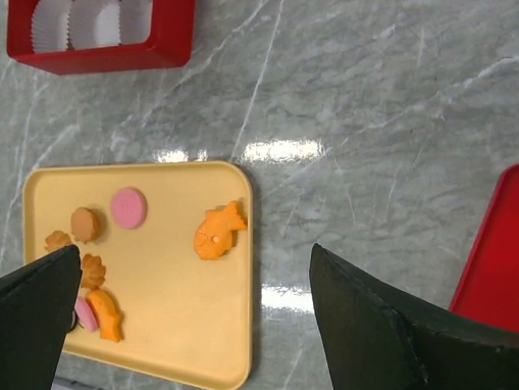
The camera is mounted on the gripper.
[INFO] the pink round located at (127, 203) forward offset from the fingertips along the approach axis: 197 mm
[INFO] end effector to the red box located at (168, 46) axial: 266 mm
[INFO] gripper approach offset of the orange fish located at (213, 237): 138 mm
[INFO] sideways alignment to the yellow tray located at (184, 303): 18 mm to the left
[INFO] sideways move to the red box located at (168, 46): 31 mm to the left
